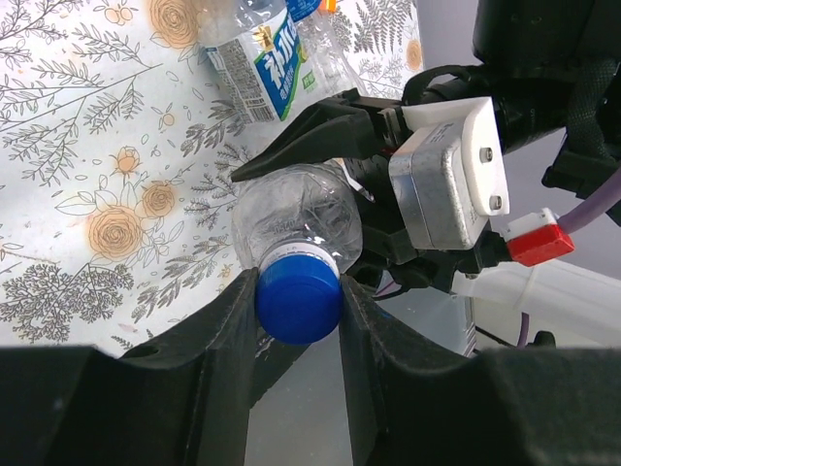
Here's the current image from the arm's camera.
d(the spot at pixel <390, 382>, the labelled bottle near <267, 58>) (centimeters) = 27
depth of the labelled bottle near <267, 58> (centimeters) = 28
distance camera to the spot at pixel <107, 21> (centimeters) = 26
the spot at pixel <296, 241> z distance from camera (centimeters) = 15
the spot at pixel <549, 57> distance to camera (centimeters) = 18
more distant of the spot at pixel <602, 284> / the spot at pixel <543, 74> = spot at pixel <602, 284>
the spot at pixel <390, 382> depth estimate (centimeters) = 6
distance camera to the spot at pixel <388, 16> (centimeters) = 48
